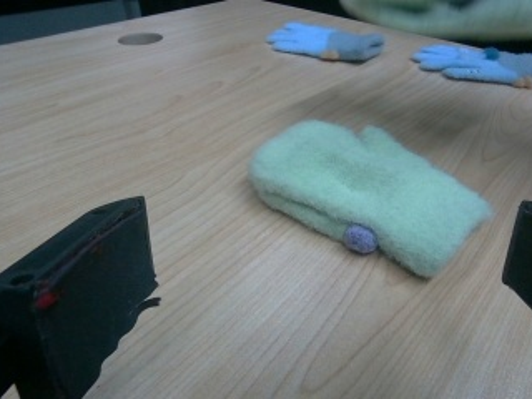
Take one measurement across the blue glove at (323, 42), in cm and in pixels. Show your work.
Actual size ≈ 12.5 cm
Endpoints: (270, 35), (380, 51)
Apparent size = √((380 − 270)² + (51 − 35)²) = 111 px
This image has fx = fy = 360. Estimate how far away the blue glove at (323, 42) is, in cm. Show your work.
Distance = focal length × actual size ÷ apparent size = 360 × 12.5 ÷ 111 = 40.5 cm
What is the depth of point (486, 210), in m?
0.169
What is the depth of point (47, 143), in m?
0.234
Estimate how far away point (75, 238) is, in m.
0.067
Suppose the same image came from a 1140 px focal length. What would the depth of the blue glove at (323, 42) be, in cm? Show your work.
Distance = focal length × actual size ÷ apparent size = 1140 × 12.5 ÷ 111 = 128.4 cm
